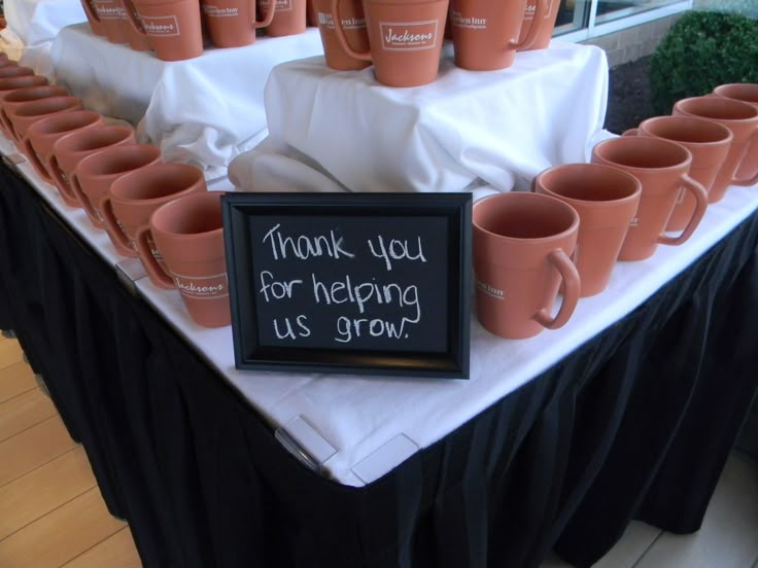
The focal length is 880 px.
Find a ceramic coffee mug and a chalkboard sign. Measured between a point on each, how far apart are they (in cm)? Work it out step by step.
Ceramic coffee mug: pixel (523, 262), depth ~ 68.1 cm
Chalkboard sign: pixel (350, 282), depth ~ 68.6 cm
Gap in the image plane ~ 13.5 cm
Depth gap = 68.6 - 68.1 = 0.5 cm
Straight-line distance = sqrt(gap in the image plane**2 + depth gap**2) = sqrt(13.5**2 + 0.5**2) = 13.5 cm
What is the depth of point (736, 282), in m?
1.012
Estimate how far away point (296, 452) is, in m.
0.658
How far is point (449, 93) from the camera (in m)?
0.778
